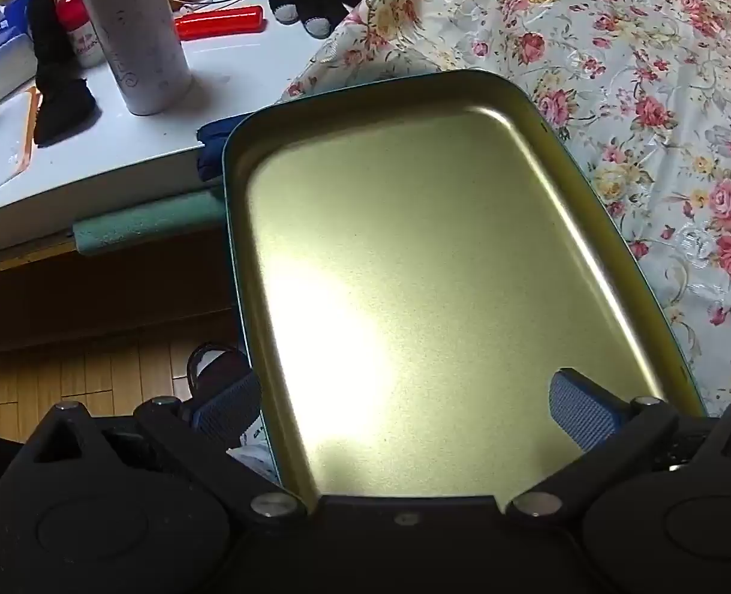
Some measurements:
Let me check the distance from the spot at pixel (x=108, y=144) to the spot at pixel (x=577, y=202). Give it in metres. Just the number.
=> 0.343
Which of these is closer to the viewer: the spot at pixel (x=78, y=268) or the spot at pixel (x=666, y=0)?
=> spot at pixel (x=666, y=0)
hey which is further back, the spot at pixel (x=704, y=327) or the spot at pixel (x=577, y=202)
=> spot at pixel (x=577, y=202)
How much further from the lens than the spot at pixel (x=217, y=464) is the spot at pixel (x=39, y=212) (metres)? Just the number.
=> 0.227
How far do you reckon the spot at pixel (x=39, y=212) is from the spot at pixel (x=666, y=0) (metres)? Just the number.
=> 0.556
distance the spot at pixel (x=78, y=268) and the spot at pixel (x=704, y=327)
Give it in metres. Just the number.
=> 0.673
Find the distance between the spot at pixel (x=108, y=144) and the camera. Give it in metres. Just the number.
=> 0.299
